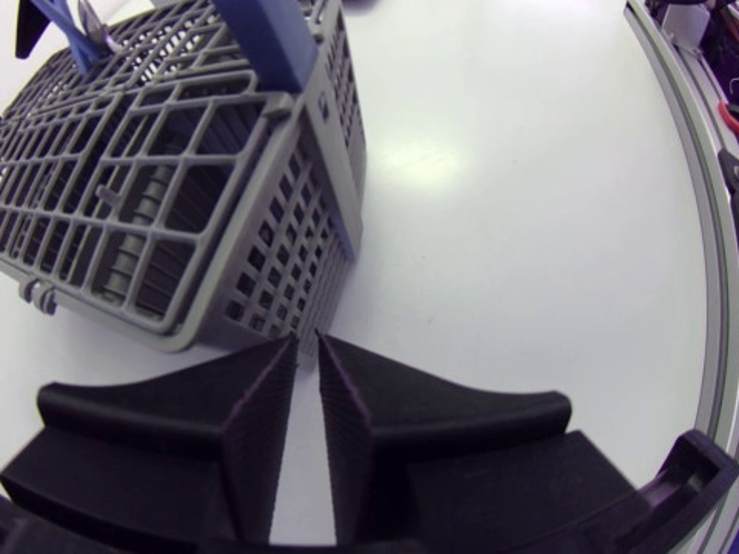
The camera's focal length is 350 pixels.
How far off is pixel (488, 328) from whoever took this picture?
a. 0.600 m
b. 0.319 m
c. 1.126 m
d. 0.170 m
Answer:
d
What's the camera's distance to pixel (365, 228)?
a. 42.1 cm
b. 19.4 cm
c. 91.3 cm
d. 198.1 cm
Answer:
b
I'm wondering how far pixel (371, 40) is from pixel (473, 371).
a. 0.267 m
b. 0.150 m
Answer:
a
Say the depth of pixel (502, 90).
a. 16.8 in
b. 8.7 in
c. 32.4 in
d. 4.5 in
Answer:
b
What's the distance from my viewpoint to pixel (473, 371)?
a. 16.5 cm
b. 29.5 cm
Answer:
a
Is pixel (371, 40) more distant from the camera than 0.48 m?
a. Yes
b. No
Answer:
b
